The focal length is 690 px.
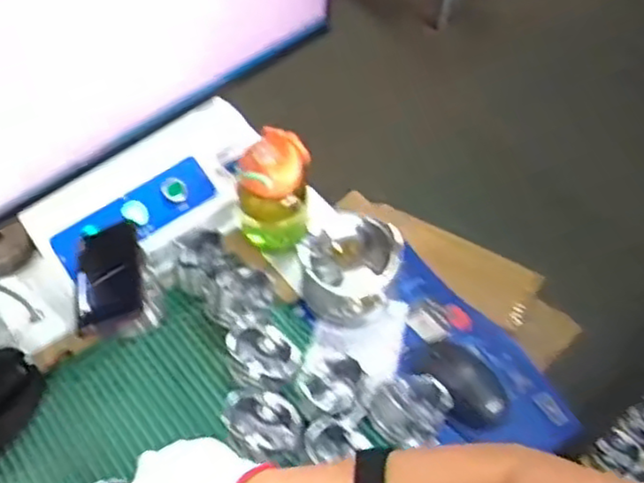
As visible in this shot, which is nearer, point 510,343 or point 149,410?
point 149,410

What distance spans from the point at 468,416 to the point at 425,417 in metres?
0.062

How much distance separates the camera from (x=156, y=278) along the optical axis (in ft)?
2.767

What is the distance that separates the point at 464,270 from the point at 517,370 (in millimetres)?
1001

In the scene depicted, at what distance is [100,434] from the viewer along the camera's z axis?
0.746 meters

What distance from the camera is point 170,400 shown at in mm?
769

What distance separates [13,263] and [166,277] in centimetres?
21.6

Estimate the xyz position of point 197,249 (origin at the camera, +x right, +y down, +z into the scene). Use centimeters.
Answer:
(-15.8, 1.1, 85.6)

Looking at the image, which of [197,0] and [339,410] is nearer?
[197,0]

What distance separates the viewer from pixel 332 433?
0.720 metres

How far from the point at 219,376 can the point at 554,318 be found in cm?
121.0

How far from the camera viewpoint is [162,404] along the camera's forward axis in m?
0.766

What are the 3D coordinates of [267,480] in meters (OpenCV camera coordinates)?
(-0.042, 0.182, 0.530)

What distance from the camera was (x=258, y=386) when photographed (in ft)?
2.475

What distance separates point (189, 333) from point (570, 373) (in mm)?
1012

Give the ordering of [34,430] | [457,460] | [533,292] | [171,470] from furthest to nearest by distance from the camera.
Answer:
[533,292]
[34,430]
[171,470]
[457,460]

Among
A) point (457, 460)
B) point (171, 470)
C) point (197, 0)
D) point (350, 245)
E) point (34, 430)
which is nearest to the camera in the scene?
point (457, 460)

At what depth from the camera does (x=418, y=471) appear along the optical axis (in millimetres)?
492

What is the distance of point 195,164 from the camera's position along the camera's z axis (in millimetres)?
915

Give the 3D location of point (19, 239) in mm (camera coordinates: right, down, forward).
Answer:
(-409, -3, 895)

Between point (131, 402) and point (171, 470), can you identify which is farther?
point (131, 402)

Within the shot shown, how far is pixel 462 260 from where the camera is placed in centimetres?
181.6

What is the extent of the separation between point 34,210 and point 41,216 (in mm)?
13
